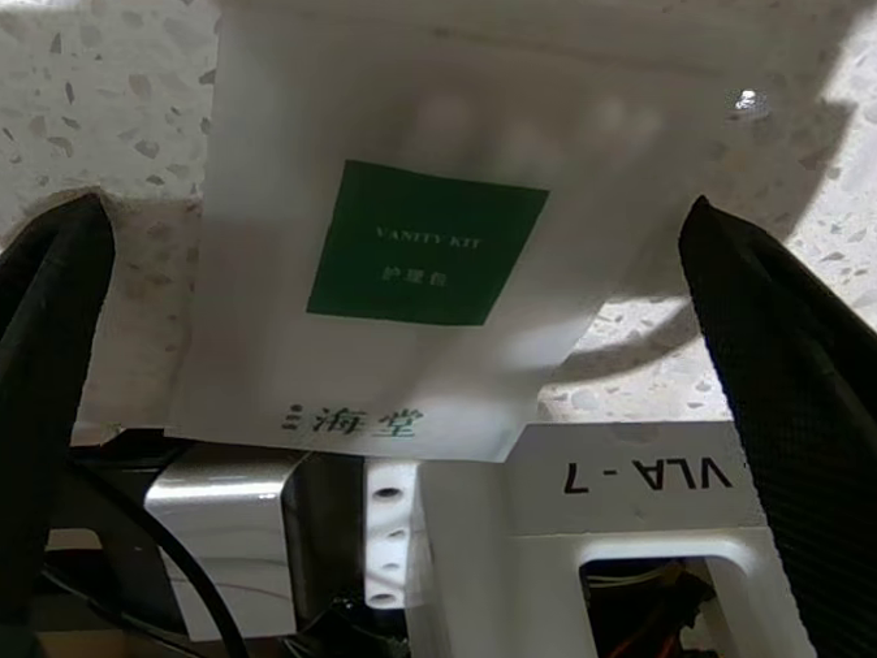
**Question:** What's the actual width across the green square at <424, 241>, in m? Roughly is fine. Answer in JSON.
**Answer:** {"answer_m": 0.03}

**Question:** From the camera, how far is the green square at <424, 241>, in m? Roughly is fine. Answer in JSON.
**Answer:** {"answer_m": 0.13}

